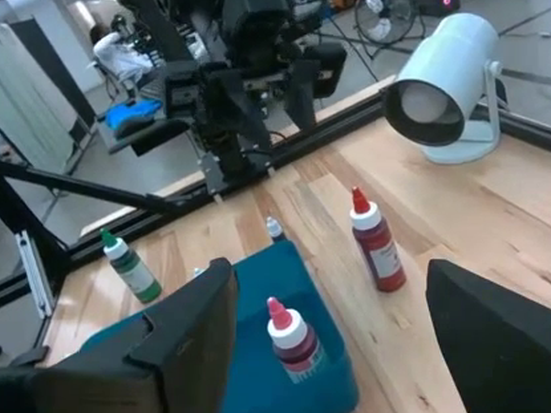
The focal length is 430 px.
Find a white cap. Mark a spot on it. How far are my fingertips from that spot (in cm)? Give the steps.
Where the fingertips would meet: at (334, 276), depth ≈ 10.9 cm
White cap: at (288, 337), depth ≈ 31.7 cm
Ahead = object depth - fingertip depth = 31.7 - 10.9 = 20.8 cm
Right of the fingertips ≈ -1.3 cm
Down from the fingertips ≈ 8.1 cm
Total distance = √(ahead² + right² + down²) = √(20.8² + (-1.3)² + 8.1²) = 22.4 cm
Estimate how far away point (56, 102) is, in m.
4.649
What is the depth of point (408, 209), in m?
0.548
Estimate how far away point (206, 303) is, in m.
0.080
